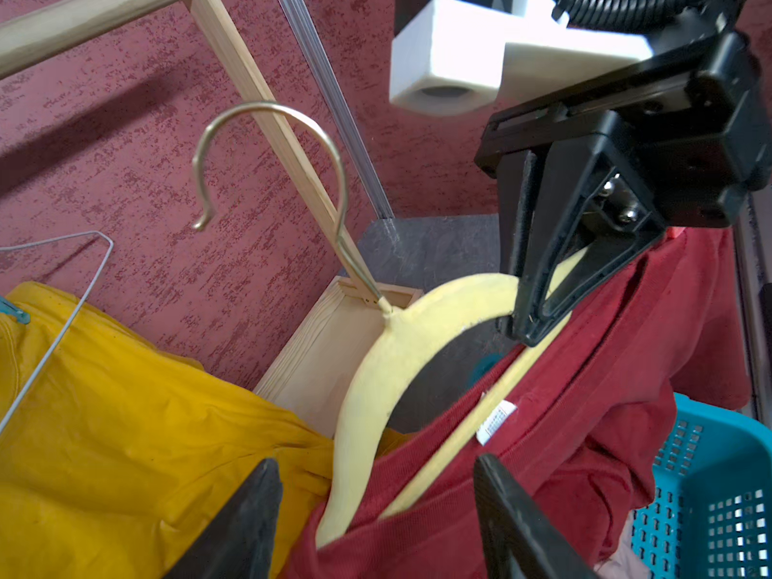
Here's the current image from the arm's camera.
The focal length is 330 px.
How far is the yellow shirt at pixel [125, 453] beyond where the jaws currently end, along the gripper axis, in inches? Around 7.6 inches.
Left or right of the claw is the yellow shirt at pixel [125, 453]? Left.
